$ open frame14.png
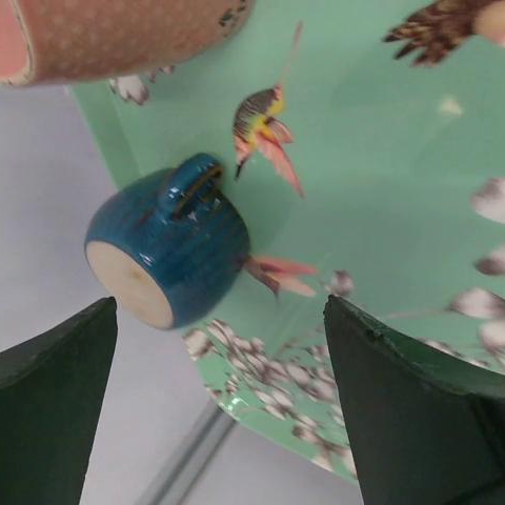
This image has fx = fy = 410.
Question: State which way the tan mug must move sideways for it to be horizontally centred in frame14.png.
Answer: right

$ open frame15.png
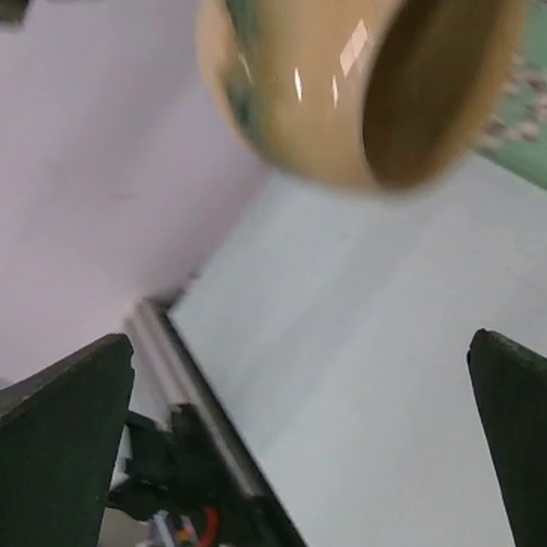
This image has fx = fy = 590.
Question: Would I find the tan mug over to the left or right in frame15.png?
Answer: right

